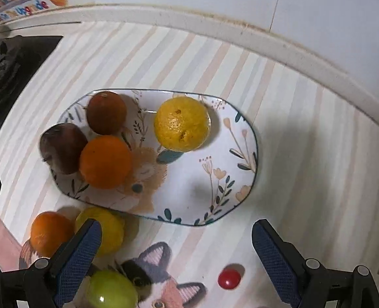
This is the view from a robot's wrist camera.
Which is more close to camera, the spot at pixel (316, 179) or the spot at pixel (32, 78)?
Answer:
The spot at pixel (316, 179)
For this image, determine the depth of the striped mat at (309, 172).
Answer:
Around 24.1 cm
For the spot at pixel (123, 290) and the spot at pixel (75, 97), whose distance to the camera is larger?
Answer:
The spot at pixel (75, 97)
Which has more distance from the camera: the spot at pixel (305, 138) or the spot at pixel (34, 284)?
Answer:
The spot at pixel (305, 138)
